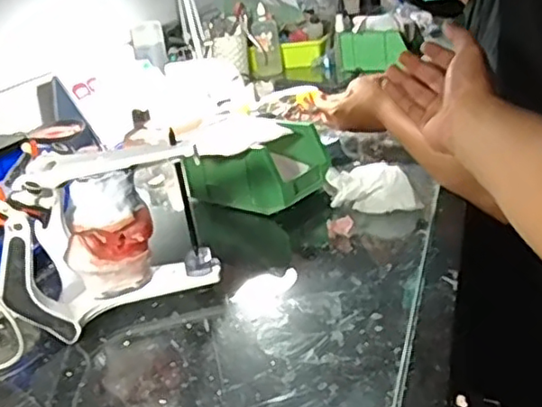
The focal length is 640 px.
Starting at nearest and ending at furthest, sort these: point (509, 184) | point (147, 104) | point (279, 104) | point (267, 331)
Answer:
point (509, 184) < point (267, 331) < point (147, 104) < point (279, 104)

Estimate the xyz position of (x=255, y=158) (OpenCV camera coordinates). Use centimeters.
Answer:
(-1.8, -5.2, 74.2)

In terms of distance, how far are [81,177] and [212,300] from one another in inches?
6.68

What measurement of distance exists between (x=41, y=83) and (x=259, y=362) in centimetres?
72.8

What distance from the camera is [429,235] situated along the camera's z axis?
26.11 inches

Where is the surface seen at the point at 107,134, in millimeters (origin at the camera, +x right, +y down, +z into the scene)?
(-266, -113, 1039)

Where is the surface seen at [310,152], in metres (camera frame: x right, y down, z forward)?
(0.050, -0.064, 0.811)

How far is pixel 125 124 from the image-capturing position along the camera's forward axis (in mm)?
1038

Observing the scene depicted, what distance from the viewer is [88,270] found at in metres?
0.561

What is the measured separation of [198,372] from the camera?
1.655ft

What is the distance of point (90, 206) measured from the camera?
1.804 feet

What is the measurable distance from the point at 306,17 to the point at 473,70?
109.4 centimetres

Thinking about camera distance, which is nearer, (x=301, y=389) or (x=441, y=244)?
(x=301, y=389)

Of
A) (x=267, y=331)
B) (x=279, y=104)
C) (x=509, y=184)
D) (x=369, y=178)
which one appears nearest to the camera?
(x=509, y=184)

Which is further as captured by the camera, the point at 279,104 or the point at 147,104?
the point at 279,104

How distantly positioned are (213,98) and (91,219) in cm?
79.9

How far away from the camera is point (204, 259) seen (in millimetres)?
620

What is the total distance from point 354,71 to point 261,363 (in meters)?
1.023

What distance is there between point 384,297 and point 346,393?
0.443 ft

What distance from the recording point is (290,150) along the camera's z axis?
2.705 feet

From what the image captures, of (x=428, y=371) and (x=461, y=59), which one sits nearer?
(x=428, y=371)

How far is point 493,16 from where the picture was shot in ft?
2.352

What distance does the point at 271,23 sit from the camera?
5.063ft
